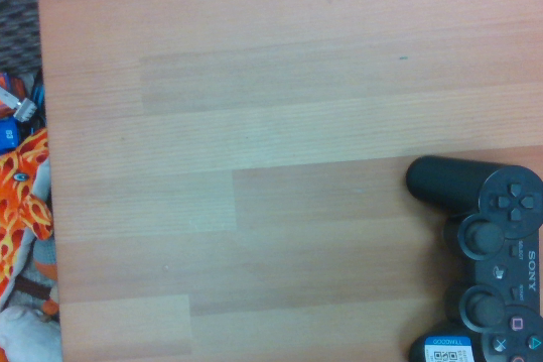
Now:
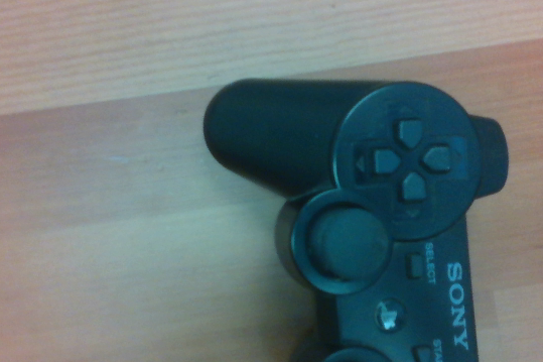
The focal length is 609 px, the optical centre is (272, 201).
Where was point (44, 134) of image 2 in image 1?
[321, 174]
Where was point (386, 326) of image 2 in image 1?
[498, 277]
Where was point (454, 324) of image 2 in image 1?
[530, 279]
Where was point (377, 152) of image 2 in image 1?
[499, 197]
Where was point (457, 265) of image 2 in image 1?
[533, 252]
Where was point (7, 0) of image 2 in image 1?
[307, 107]
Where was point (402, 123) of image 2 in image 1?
[512, 185]
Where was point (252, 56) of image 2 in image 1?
[428, 141]
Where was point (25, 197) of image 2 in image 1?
[310, 205]
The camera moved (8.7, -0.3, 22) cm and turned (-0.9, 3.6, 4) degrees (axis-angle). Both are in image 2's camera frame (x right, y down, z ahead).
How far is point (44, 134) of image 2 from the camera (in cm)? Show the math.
Same point in image 1: (321, 174)
Lens distortion: small
Without the rotation = (321, 174) rotated by (0.9, -3.6, -4) degrees = (280, 162)
Parallax in x = 280 - 44 = 236 px
Pixels from centre = 280 - 272 = 8 px
Depth = (focal length * move right - pixels from centre * move ahead) / parallax = (609 * 8.7 - 8 * 22) / 236 = (5298.3 - 176) / 236 = 5122.3 / 236 = 21.7 cm
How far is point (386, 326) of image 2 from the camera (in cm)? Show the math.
Same point in image 1: (498, 277)
Lens distortion: small
Without the rotation = (498, 277) rotated by (0.9, -3.6, -4) degrees = (459, 252)
Parallax in y = 252 - 326 = -74 px
Pixels from centre = 252 - 201 = 51 px
Depth = (focal length * move down - pixels from centre * move ahead) / parallax = (609 * (-0.3) - 51 * 22) / (-74) = (-182.7 - 1122) / (-74) = -1304.7 / (-74) = 17.6 cm
